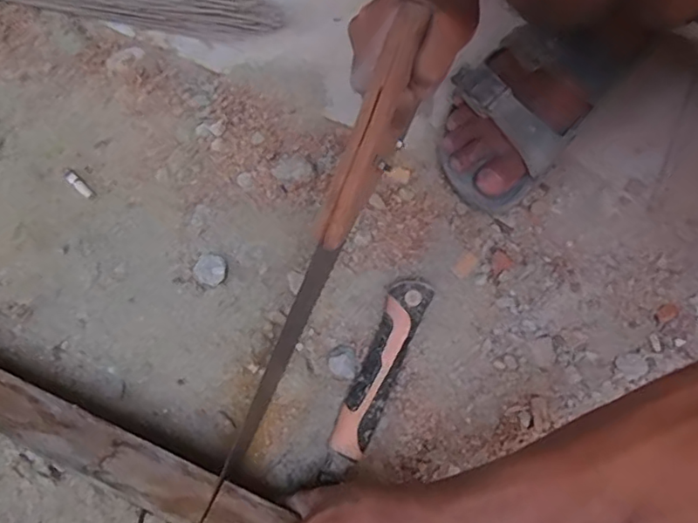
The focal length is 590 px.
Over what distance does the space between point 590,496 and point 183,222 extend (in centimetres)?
37.6

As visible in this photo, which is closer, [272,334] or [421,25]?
[421,25]

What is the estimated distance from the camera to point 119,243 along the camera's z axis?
50.3cm

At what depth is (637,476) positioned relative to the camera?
0.26 metres

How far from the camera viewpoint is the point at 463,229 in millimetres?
517

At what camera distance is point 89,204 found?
508 millimetres

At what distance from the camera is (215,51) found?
0.56 m

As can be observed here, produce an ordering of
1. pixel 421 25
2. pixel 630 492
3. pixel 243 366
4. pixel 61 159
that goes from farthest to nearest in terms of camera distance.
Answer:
pixel 61 159, pixel 243 366, pixel 421 25, pixel 630 492

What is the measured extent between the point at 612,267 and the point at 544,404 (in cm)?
13.5

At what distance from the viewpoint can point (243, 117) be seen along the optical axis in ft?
1.78

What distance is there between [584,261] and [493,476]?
0.860ft

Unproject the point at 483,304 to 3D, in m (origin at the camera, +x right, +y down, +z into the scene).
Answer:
(0.113, 0.036, 0.495)

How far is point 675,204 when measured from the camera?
520 millimetres

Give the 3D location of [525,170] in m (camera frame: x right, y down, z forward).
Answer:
(0.151, -0.078, 0.506)

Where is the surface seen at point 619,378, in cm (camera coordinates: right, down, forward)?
(21.7, 9.4, 47.7)

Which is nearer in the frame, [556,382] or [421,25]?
[421,25]

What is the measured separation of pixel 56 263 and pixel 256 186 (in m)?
0.18

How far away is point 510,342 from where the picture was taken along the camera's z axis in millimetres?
488

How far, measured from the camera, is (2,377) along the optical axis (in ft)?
1.36

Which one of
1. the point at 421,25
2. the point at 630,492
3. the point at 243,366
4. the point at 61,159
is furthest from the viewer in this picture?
the point at 61,159

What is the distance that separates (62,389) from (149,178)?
19.1 centimetres

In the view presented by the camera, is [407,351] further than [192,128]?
No

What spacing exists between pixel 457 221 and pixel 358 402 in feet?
0.60
